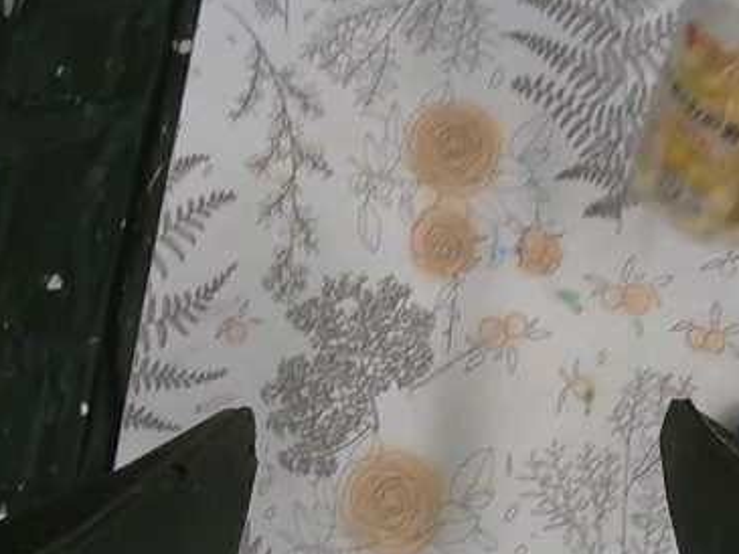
Input: Is the distance from the camera to the spot at pixel (x=27, y=496) smaller than the distance from the camera to the spot at pixel (x=737, y=215)?
Output: No
Input: Estimate the distance that separates the spot at pixel (x=580, y=512) and the spot at pixel (x=737, y=215). In centimeters, please. Just the number.
Output: 14.8
Input: Checking: how far is the spot at pixel (x=361, y=520) from my camera right now, in centimeters? Just the number.
Output: 30.6
Input: how far between the spot at pixel (x=375, y=199) and the spot at pixel (x=602, y=100)
In centimeters, please. Just the number.
Output: 10.5
Input: Estimate depth: the spot at pixel (x=580, y=512). In centimeters, please. Just the number.
Output: 30.0
Input: What's the distance from my viewpoint to the spot at pixel (x=602, y=100), in centimeters? Just the number.
Output: 33.3
Input: What distance is the spot at pixel (x=375, y=199) from the camera at, in centimeters? Just the number.
Output: 33.1
